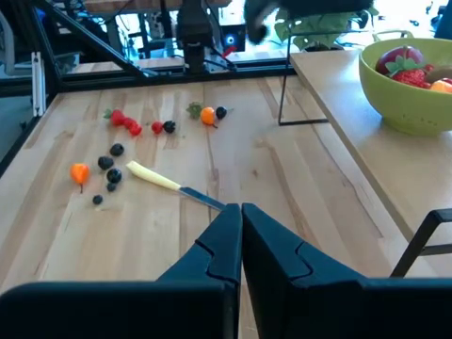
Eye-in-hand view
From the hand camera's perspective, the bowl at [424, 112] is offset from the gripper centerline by 0.5 cm up.
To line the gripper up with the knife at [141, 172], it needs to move 13.7 cm left.
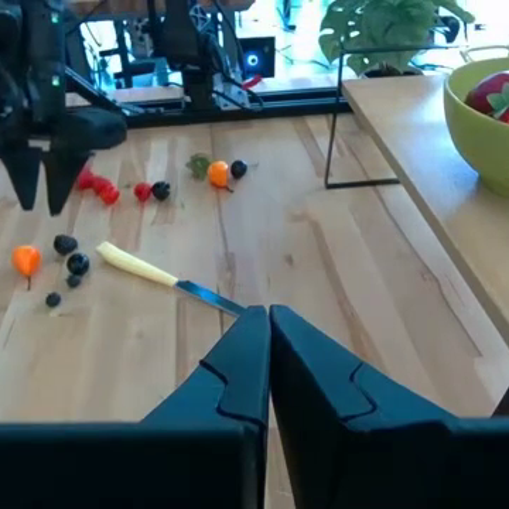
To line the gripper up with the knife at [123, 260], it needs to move 13.2 cm left.
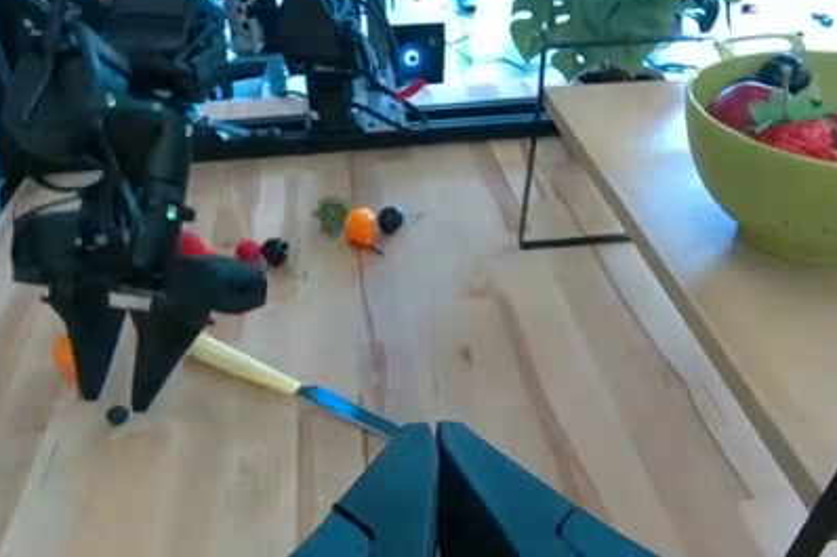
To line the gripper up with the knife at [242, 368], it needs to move 11.3 cm left.
